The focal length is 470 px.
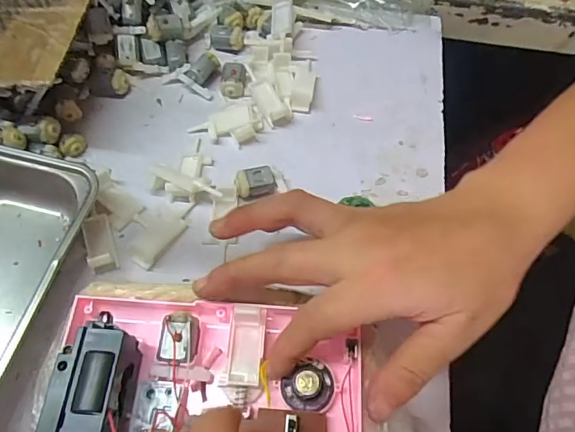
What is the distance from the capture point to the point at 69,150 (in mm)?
347

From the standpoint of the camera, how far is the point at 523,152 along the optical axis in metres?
0.265

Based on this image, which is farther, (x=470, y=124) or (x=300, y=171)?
(x=470, y=124)

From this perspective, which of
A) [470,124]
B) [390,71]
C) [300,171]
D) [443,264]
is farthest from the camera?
[470,124]

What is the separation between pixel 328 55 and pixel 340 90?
43mm

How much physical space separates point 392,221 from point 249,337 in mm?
101

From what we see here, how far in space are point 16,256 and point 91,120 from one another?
118 millimetres

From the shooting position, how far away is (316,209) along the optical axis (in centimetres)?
25.0

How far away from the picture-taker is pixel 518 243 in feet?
0.762

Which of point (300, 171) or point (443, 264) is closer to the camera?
point (443, 264)

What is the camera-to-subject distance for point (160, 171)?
0.329m

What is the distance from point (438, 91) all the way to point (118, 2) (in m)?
0.274

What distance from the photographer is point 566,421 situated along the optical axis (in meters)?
0.241

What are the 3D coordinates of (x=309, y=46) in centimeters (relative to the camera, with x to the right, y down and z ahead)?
(2.0, -15.3, 42.1)

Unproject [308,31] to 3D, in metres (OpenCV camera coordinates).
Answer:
(0.020, -0.170, 0.429)

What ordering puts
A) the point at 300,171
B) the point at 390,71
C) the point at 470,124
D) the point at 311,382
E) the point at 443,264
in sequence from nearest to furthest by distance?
the point at 443,264, the point at 311,382, the point at 300,171, the point at 390,71, the point at 470,124

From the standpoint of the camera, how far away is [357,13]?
17.07 inches

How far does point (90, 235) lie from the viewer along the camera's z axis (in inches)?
12.66

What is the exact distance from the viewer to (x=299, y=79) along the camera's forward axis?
397 mm

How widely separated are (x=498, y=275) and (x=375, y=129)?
0.185 meters

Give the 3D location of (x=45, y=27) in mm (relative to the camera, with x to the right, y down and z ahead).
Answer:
(-167, -130, 322)

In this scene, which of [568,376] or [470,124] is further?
[470,124]

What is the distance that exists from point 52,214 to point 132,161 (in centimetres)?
6.9
